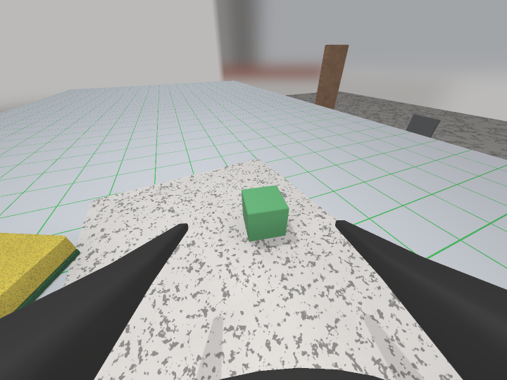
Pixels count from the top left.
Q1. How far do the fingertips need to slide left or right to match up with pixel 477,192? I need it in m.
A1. 0.310 meters to the right

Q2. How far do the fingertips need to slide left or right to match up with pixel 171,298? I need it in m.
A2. 0.071 meters to the left

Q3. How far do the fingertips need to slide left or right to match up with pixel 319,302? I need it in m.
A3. 0.047 meters to the right

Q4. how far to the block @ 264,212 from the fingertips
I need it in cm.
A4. 5.7 centimeters

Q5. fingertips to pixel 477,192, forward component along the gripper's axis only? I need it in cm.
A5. 14.1 centimeters

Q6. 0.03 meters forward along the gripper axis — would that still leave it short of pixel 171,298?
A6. no

